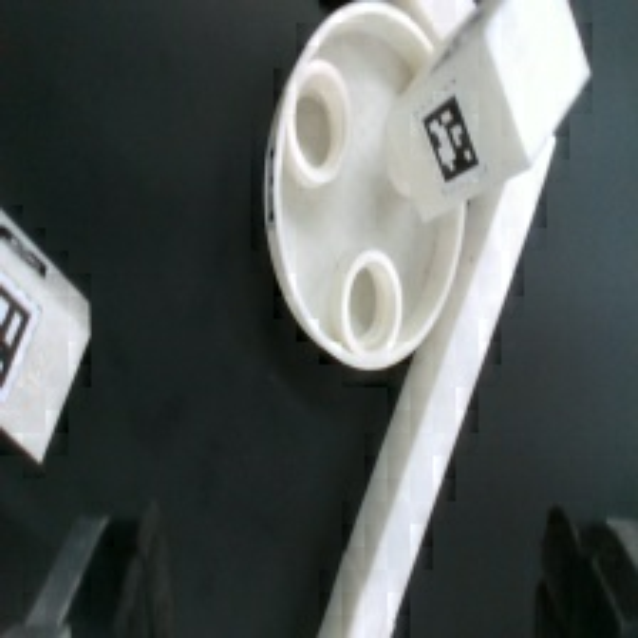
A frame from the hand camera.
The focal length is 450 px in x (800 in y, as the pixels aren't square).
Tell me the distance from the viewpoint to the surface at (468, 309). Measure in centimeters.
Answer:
Somewhere near 23.9 centimeters.
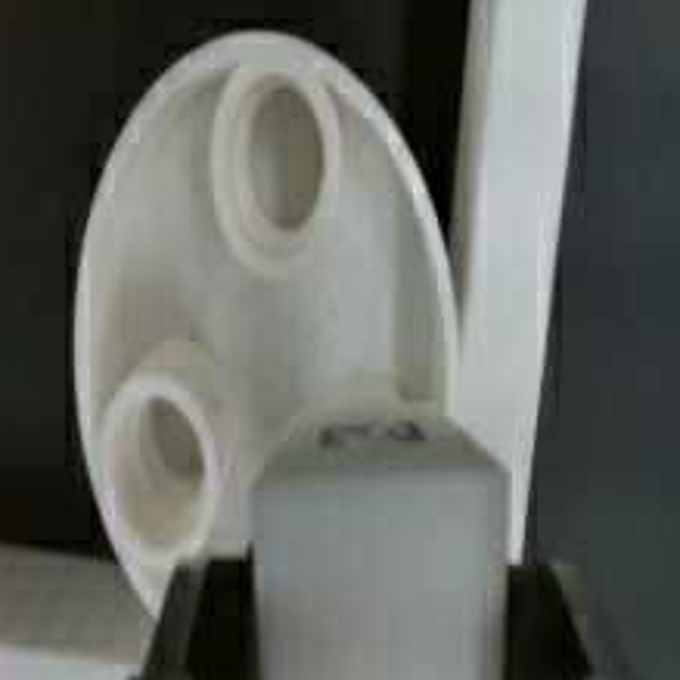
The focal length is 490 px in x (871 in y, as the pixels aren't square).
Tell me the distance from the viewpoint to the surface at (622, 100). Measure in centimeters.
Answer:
Somewhere near 14.4 centimeters.
